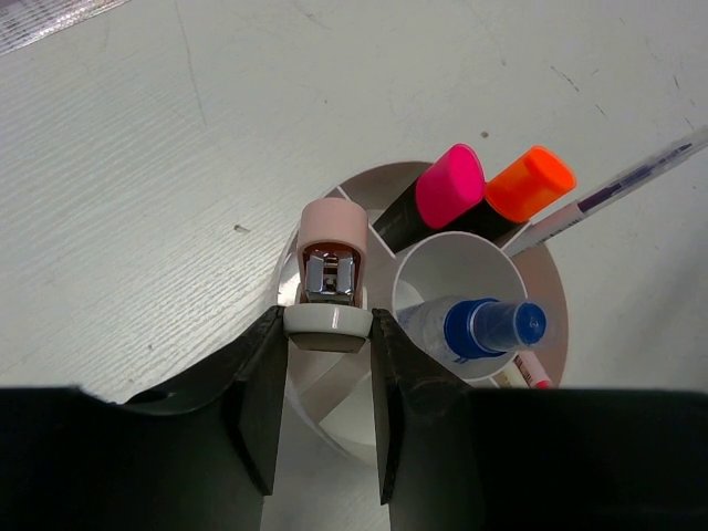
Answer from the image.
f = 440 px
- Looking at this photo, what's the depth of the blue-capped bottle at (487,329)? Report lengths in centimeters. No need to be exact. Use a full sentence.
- The estimated depth of the blue-capped bottle at (487,329) from the camera is 15 cm.
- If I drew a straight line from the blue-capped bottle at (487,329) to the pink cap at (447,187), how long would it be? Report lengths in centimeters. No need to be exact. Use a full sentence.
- The Euclidean distance from the blue-capped bottle at (487,329) to the pink cap at (447,187) measures 6 cm.
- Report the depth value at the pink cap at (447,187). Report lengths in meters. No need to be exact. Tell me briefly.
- The pink cap at (447,187) sits 0.17 m from the camera.
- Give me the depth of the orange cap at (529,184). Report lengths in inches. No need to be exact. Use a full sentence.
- In this image, the depth of the orange cap at (529,184) is roughly 7 in.
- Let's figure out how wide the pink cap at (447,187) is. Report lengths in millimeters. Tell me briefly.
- In reality, the pink cap at (447,187) is 31 mm wide.
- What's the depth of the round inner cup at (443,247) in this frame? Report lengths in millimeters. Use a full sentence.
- The distance between the lens and the round inner cup at (443,247) is 184 mm.
